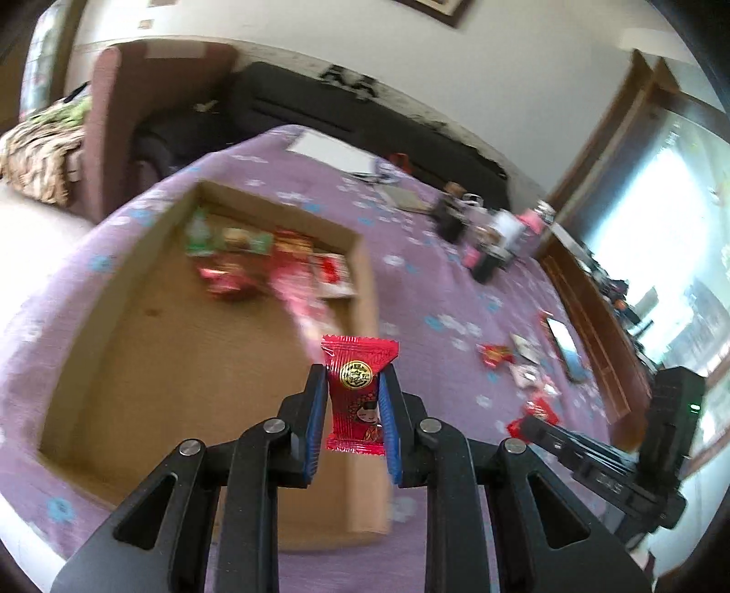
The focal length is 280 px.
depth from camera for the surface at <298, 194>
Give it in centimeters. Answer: 37.6 cm
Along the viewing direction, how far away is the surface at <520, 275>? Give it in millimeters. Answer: 583 mm
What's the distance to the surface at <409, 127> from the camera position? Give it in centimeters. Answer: 129.3 cm
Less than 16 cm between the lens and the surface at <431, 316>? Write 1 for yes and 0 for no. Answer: 0
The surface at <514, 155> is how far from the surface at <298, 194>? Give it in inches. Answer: 66.8 in
